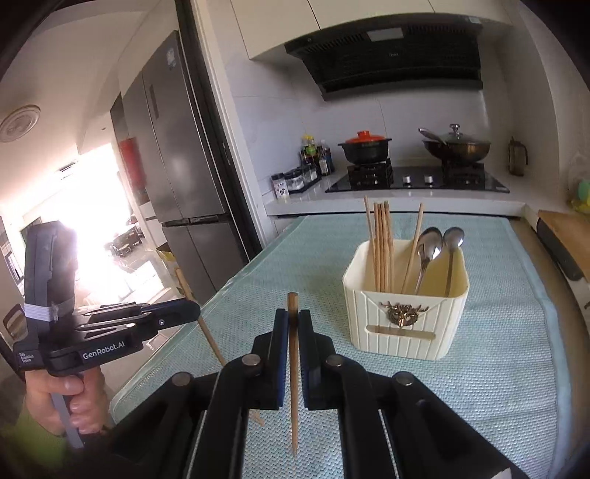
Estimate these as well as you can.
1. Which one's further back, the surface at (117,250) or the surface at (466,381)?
surface at (117,250)
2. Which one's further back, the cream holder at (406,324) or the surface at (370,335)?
surface at (370,335)
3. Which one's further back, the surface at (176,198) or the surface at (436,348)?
surface at (176,198)
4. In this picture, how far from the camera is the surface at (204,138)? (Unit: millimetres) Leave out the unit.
843
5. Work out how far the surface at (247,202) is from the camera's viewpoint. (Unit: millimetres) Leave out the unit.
905
